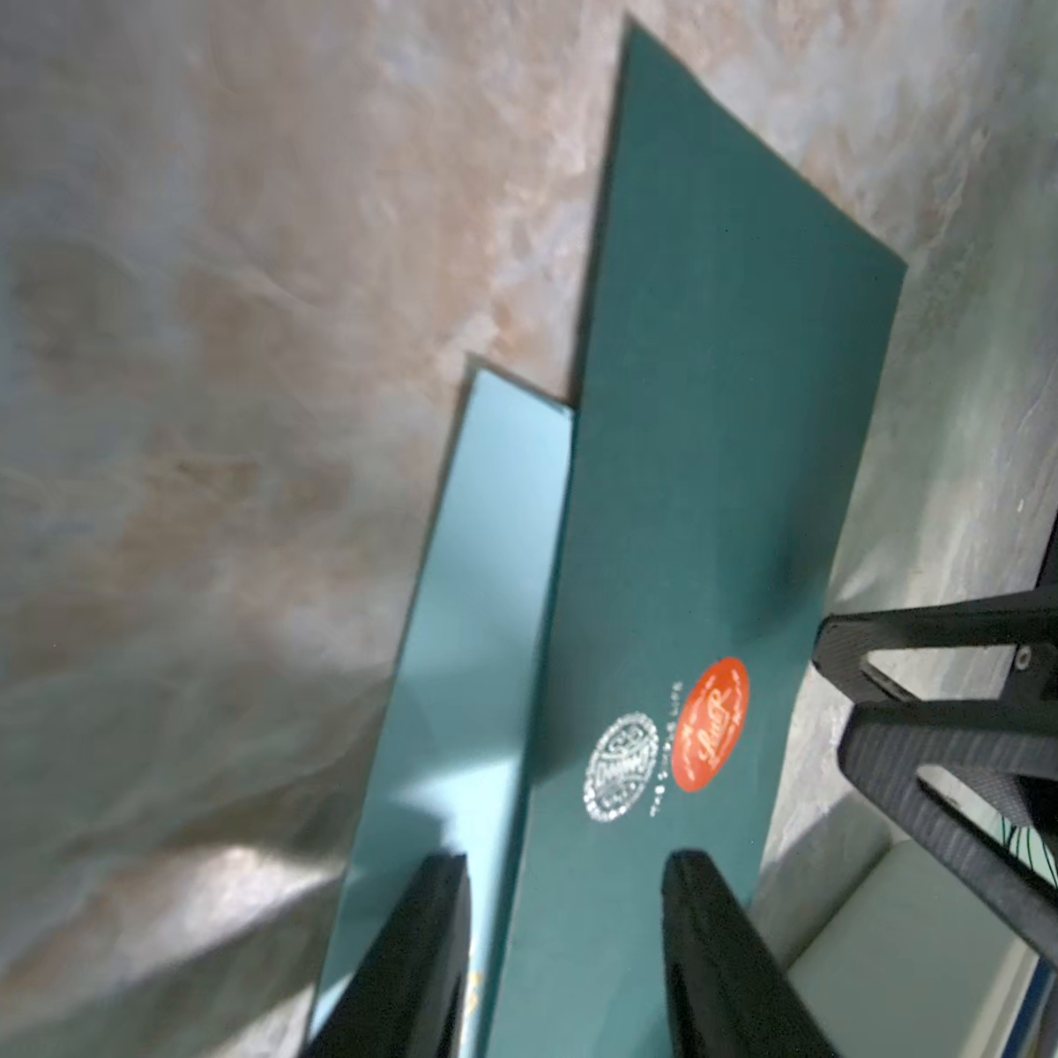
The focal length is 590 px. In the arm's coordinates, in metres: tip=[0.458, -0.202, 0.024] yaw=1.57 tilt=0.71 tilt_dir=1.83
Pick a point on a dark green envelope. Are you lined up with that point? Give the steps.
Dark green envelope: at (742, 284)
Spot straight below the gripper: (509, 818)
Error right in the image: about 0.054 m
Error up in the image: about 0.086 m
Image right, in the arm's axes = (cos(yaw), sin(yaw)) = (cos(1.57), sin(1.57)) = (0.001, 1.000)
Image up, in the arm's axes = (-sin(yaw), cos(yaw)) = (-1.000, 0.001)
Move = error right * image right + error up * image up = 0.054 * (0.001, 1.000) + 0.086 * (-1.000, 0.001) = (-0.086, 0.054) m
Target = tip + move = (0.458, -0.202) + (-0.086, 0.054) = (0.372, -0.148) m
Distance to move = sqrt((-0.086)^2 + 0.054^2) = 0.102 m
Lined up (within 0.02 m)? 0.102 >= 0.02, so no
